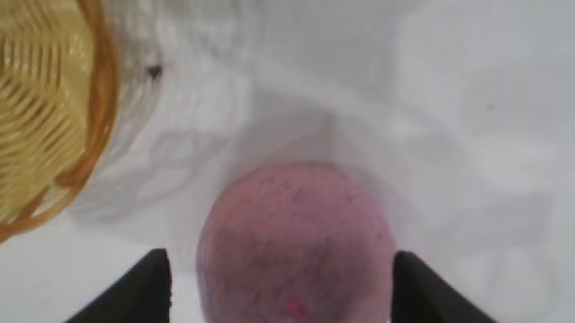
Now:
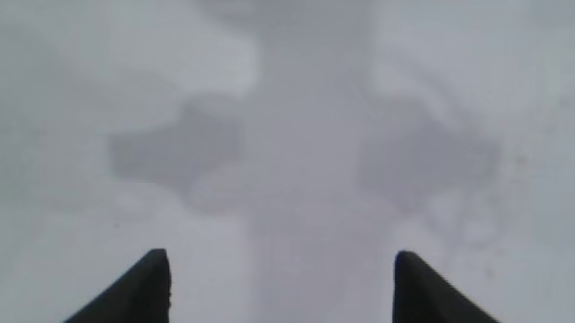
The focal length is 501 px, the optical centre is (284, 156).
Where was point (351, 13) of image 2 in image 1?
out of view
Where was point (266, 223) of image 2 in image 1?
out of view
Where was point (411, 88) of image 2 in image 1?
out of view
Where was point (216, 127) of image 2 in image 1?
out of view
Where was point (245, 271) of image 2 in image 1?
out of view
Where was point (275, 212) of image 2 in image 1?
out of view
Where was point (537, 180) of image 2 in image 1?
out of view
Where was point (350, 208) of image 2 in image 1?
out of view
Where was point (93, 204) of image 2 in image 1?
[467, 42]
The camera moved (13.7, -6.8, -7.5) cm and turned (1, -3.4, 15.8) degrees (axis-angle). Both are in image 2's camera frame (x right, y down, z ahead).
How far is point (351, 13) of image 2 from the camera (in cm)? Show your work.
In image 1: out of view, so can't triangulate
Estimated depth ≈ 20.2 cm
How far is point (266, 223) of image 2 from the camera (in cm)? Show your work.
In image 1: out of view, so can't triangulate
Estimated depth ≈ 22.6 cm
